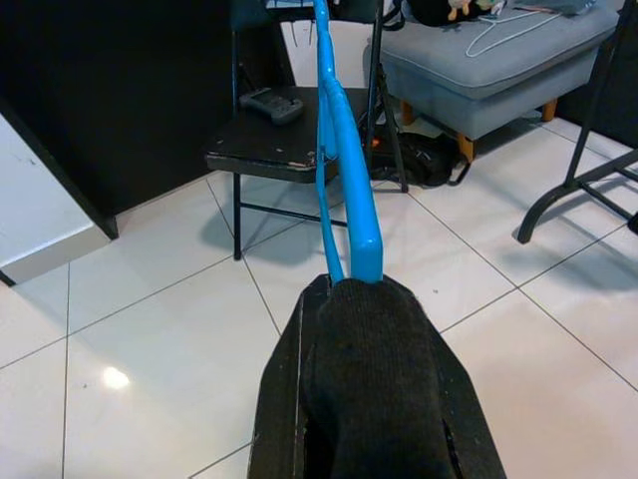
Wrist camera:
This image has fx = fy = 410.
The actual distance between the surface at (x=490, y=266) and the surface at (x=563, y=78) is close to 62.9 centimeters.
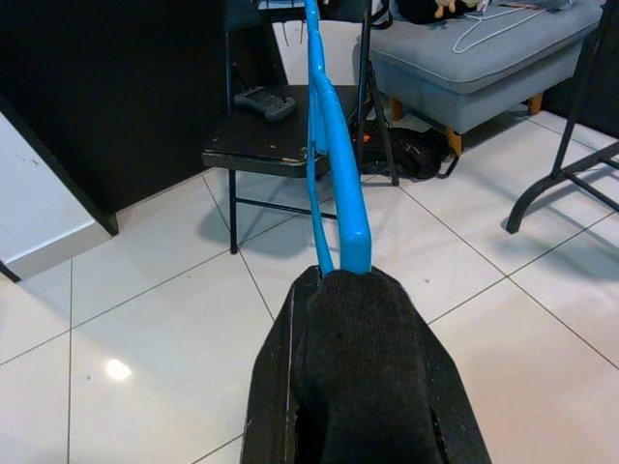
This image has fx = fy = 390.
The actual distance between the surface at (x=573, y=203) and the surface at (x=459, y=314) is close to 48.2 centimeters.
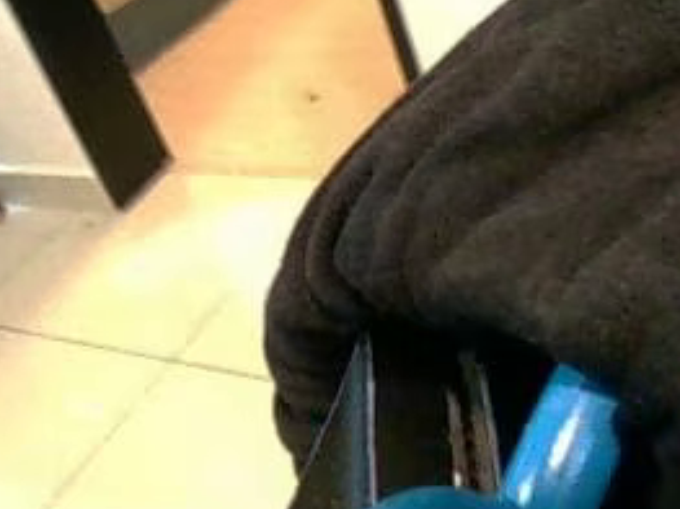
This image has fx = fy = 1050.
The actual distance between the surface at (x=626, y=339) and the surface at (x=510, y=156) is close to 2.1 centimeters.
